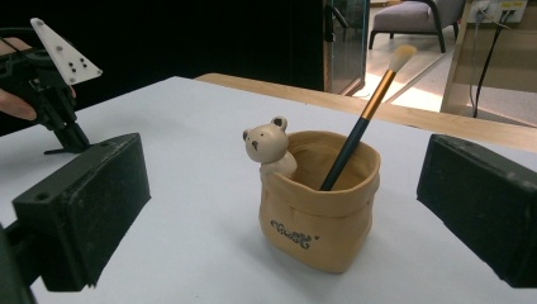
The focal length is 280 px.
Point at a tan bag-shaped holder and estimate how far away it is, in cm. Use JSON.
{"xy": [319, 198], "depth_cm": 15.6}
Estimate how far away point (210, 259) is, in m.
0.216
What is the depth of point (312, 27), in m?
1.408
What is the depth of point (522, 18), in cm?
102.9
